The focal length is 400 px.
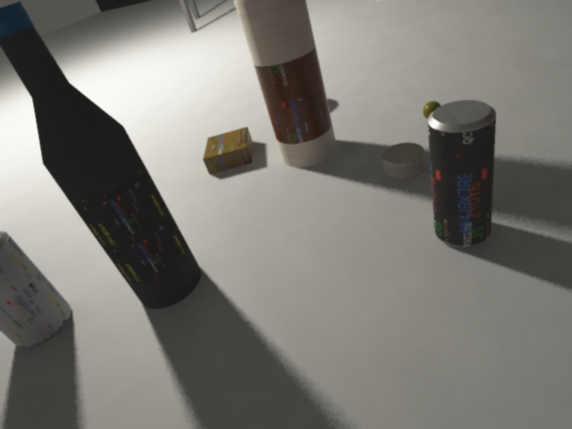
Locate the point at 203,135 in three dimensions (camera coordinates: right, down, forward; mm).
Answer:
(-166, -159, 813)

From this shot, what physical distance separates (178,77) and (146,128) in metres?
0.378

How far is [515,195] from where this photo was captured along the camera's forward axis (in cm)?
43.8

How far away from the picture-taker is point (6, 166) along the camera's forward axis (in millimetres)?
988

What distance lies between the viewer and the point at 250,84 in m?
0.997

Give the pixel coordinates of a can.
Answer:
(462, 171)

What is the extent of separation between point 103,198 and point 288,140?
0.296 meters

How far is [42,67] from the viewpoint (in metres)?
0.316

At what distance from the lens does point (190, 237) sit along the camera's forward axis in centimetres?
53.7

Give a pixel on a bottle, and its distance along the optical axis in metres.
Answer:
(100, 172), 0.347 metres

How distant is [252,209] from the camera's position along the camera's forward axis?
1.808ft

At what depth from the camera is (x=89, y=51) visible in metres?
2.244

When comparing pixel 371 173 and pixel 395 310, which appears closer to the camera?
pixel 395 310

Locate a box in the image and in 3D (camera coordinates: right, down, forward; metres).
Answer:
(228, 150), at (-0.093, -0.103, 0.652)

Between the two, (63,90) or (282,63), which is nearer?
(63,90)

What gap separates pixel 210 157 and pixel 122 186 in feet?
0.970

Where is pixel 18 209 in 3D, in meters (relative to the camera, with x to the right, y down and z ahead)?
(-0.505, -0.009, 0.761)

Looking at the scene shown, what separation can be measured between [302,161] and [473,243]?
28.3cm

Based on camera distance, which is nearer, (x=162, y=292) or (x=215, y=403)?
(x=215, y=403)

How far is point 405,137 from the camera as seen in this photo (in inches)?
23.52
